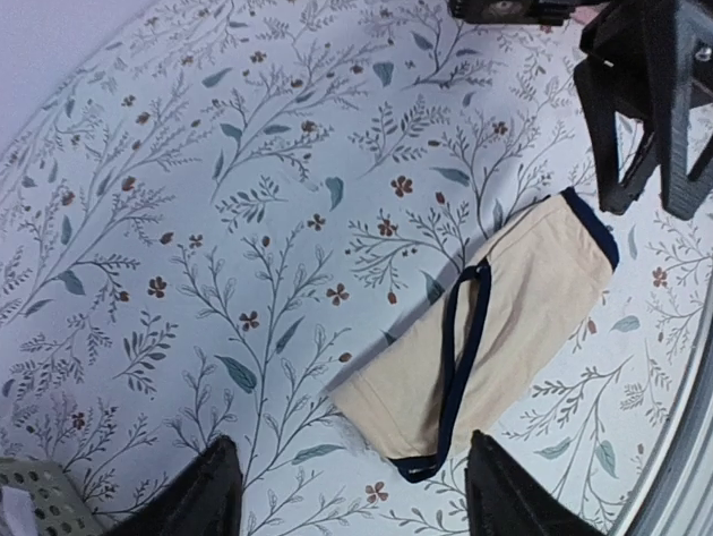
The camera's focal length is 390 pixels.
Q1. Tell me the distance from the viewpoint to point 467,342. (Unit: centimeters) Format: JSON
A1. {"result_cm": 22.4}

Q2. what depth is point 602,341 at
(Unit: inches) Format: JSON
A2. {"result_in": 9.3}

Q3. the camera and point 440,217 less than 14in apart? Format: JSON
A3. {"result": true}

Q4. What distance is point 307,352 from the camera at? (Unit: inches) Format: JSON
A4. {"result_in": 9.6}

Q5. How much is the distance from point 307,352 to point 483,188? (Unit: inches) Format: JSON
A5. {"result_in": 6.9}

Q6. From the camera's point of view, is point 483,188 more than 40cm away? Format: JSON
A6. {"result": false}

